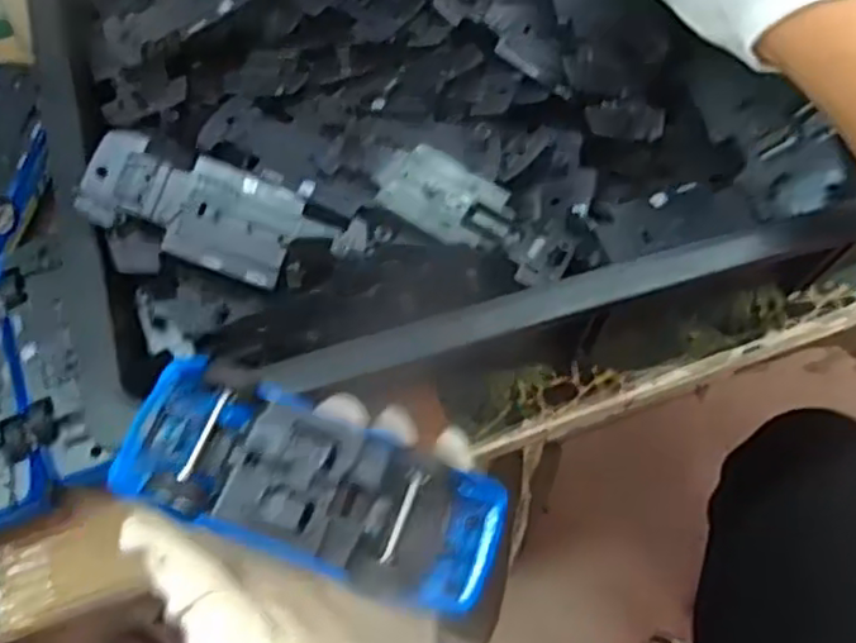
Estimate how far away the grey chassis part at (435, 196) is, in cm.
38.4
